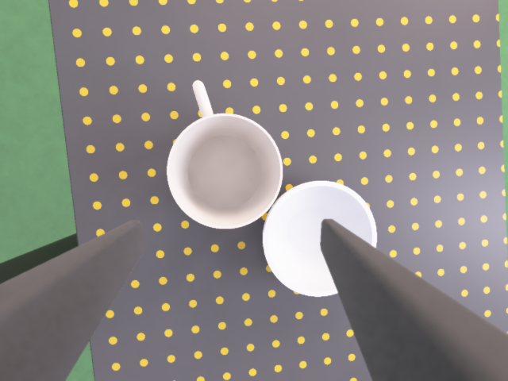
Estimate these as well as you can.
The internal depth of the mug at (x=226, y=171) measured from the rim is 8.5 centimetres.
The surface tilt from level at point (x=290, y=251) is 30 degrees.
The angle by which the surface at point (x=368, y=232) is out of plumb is 7 degrees.
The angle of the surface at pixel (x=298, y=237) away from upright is 90 degrees.
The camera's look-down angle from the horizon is 83 degrees.
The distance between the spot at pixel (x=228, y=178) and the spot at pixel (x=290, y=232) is 9.4 centimetres.
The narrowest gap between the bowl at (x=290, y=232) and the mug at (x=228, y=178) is 1.3 centimetres.
